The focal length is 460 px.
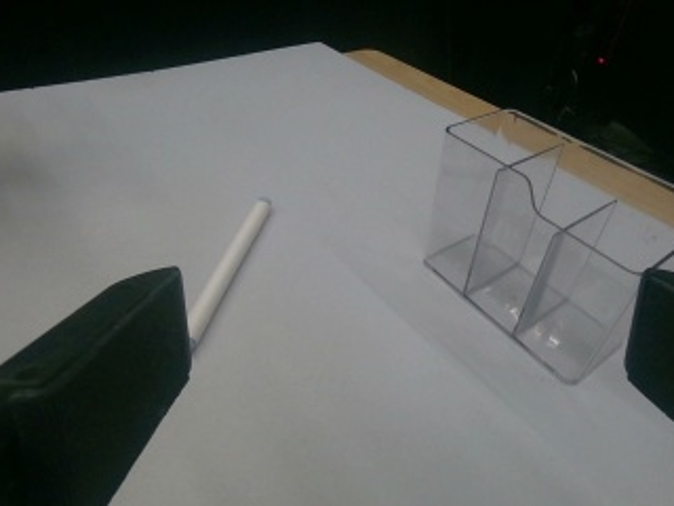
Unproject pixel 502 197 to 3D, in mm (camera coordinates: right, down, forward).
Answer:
(87, -29, 236)

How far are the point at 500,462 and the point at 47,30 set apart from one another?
0.737m

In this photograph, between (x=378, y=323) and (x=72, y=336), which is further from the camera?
(x=378, y=323)

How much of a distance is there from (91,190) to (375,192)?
23.1 cm

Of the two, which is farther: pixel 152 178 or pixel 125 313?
pixel 152 178

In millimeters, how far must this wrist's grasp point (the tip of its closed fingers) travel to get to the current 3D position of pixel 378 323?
170

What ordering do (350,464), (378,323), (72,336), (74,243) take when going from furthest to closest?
(74,243), (378,323), (350,464), (72,336)

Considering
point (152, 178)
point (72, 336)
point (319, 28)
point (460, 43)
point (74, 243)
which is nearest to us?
point (72, 336)

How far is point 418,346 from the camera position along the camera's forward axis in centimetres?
26.5

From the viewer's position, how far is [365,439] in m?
0.222

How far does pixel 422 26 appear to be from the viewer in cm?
137.7

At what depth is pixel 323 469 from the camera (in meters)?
0.210

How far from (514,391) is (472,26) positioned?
166.9 cm

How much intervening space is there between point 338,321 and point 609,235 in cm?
16.2

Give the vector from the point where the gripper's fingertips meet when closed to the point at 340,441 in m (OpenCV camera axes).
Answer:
(-0.012, 0.083, 0.109)

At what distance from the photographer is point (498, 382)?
248 millimetres

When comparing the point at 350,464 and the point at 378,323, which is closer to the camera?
the point at 350,464

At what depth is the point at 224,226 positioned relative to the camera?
0.347 m

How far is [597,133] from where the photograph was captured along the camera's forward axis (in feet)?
6.755

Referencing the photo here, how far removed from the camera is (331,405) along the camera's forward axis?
0.235m

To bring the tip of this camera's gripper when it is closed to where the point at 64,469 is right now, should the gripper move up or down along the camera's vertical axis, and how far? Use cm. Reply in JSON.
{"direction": "down", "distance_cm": 1.8}

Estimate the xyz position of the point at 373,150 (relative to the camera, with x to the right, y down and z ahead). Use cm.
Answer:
(3.6, -9.9, 44.5)

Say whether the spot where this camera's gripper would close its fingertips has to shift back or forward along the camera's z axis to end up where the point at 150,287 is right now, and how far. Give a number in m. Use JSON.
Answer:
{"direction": "back", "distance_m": 0.033}

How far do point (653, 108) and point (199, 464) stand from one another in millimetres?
2106

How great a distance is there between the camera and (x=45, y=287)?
29.2 cm

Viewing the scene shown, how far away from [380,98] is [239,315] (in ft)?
1.190

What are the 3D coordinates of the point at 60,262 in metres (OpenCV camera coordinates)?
(-0.184, 0.006, 0.309)
